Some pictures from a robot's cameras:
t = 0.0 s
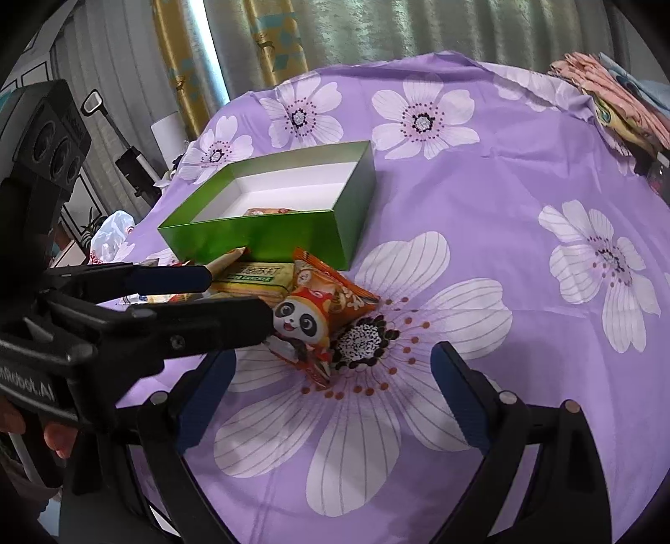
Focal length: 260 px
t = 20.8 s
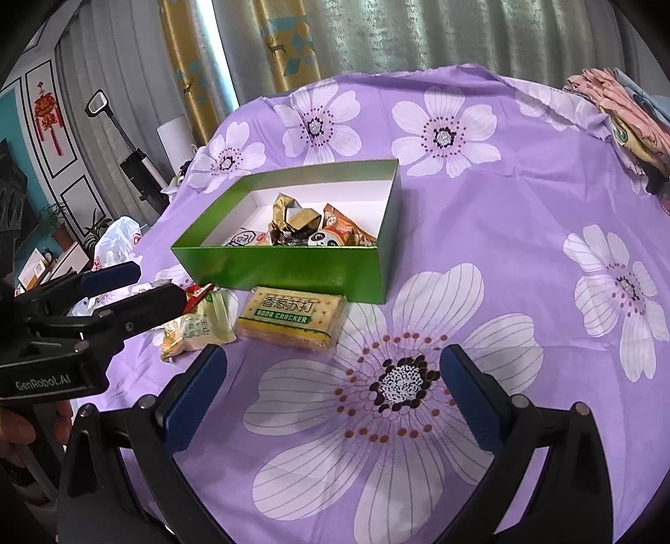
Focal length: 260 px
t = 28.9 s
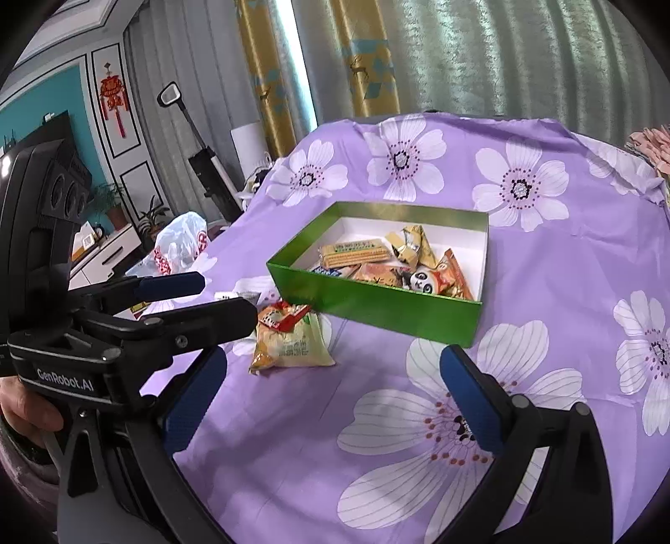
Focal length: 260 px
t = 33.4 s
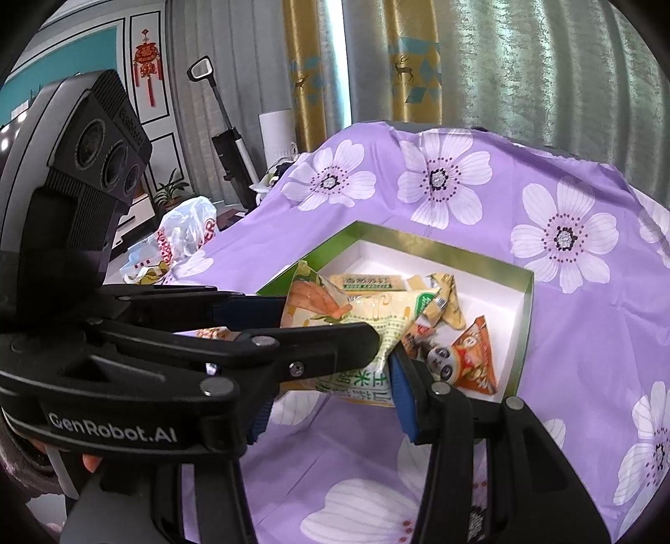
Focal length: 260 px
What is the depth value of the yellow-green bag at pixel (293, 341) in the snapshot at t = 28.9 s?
26.7 cm
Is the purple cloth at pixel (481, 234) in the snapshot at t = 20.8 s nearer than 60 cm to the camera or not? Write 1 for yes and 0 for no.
1
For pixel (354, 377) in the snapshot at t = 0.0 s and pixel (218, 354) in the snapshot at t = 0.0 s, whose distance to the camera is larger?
Pixel (354, 377) in the snapshot at t = 0.0 s
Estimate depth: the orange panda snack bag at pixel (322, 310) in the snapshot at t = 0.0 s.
16.2 cm
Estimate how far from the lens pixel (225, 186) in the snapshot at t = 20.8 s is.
54.3 cm
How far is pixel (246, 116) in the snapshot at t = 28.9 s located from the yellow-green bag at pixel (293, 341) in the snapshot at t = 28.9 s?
128.8 cm
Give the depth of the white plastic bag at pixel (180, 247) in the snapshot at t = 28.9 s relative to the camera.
75.3 cm
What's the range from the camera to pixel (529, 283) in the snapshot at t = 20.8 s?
20.6 cm
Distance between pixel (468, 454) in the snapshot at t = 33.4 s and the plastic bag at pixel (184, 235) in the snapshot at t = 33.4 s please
85.2 cm
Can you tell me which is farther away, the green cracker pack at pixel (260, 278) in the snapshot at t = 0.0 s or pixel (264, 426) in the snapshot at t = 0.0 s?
The green cracker pack at pixel (260, 278) in the snapshot at t = 0.0 s
